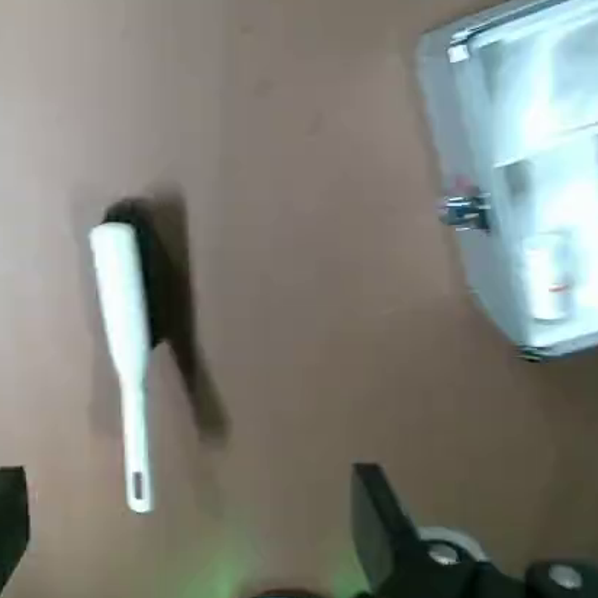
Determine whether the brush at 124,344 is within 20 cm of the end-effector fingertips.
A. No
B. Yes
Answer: A
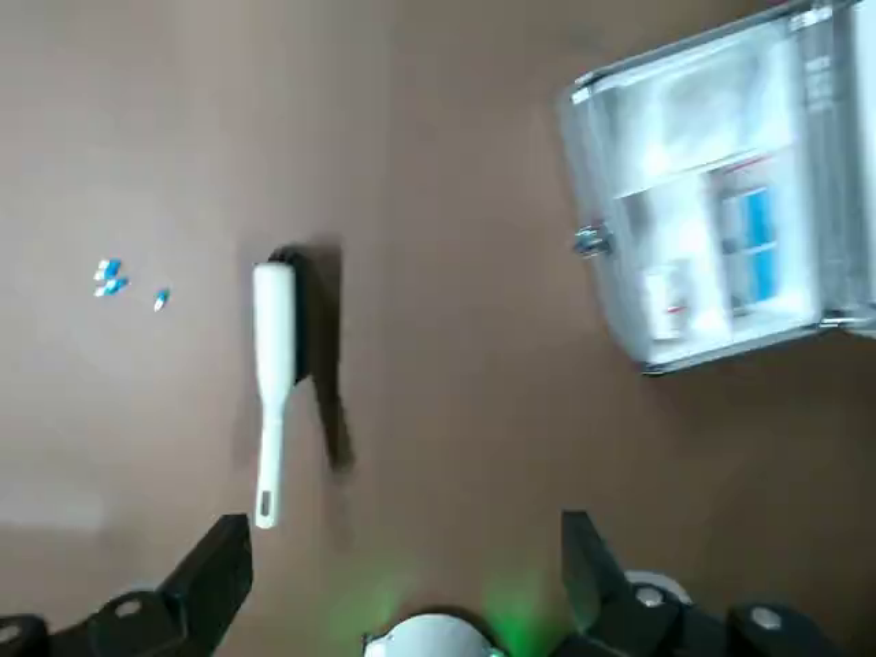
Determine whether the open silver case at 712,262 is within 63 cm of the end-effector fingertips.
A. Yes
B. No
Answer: A
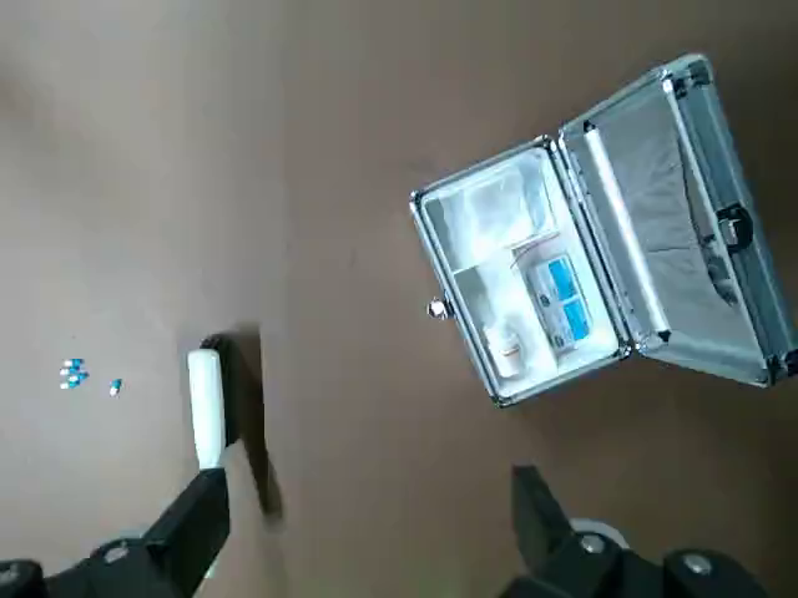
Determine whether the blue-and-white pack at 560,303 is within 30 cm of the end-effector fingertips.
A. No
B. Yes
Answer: A
